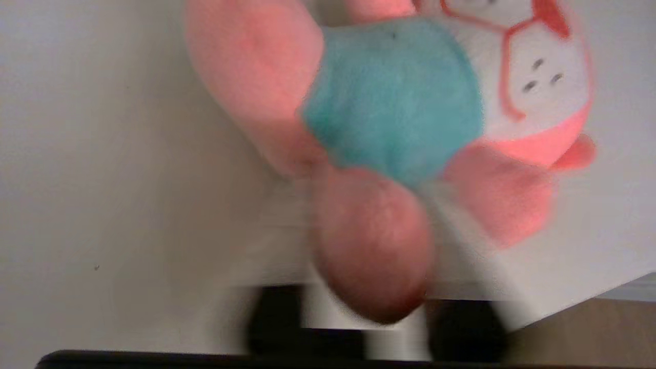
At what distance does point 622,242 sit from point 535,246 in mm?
92

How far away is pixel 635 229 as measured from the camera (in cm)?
27.1

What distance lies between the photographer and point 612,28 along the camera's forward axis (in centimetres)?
36.3

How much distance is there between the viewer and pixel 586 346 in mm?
945

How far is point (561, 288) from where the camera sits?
22.6 cm

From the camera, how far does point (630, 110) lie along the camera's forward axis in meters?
0.325

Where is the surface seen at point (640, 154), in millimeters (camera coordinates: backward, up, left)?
(-308, 31, -293)

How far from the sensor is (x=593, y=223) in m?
0.259

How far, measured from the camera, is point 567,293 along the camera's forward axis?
224mm

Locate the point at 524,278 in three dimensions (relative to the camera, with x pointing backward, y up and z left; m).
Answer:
(-0.219, -0.061, -0.131)

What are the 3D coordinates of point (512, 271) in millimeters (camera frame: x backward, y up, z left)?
(-218, -56, -123)

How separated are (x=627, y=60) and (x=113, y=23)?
471 millimetres

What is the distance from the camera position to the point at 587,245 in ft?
0.815

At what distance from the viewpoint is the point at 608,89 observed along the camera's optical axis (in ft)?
1.062

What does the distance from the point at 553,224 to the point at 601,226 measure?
0.054m
